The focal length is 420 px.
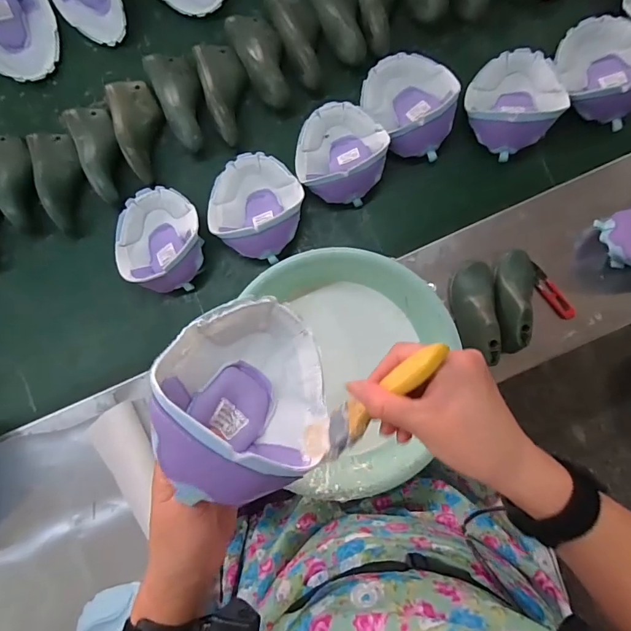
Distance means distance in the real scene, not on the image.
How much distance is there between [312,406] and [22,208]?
599 mm

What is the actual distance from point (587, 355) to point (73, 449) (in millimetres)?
1397

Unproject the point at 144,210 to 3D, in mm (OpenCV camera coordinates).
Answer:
(-275, -169, 668)

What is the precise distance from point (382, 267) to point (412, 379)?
28.4cm

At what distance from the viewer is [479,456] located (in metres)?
0.262

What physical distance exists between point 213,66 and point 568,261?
25.59 inches

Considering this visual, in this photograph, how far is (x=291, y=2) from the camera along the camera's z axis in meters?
0.668

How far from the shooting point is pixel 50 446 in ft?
2.073

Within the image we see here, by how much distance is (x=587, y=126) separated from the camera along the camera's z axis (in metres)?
0.674

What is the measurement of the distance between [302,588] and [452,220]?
0.564 metres

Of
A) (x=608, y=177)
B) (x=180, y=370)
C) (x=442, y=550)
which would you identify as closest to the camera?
(x=180, y=370)

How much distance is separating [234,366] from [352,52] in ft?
1.832

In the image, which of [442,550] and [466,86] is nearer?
[442,550]

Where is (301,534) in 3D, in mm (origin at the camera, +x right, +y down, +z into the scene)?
(-17, 271, 514)

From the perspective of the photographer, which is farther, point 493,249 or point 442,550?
point 493,249

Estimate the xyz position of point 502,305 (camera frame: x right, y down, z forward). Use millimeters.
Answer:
(279, -15, 621)

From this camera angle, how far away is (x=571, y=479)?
272 mm

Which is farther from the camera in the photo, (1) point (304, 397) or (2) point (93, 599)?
(2) point (93, 599)

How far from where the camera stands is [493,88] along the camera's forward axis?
68.7 cm

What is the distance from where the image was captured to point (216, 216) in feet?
2.146

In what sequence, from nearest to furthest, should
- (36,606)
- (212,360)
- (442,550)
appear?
(212,360) < (442,550) < (36,606)

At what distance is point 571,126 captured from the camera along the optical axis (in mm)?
666

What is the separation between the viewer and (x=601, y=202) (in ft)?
2.186
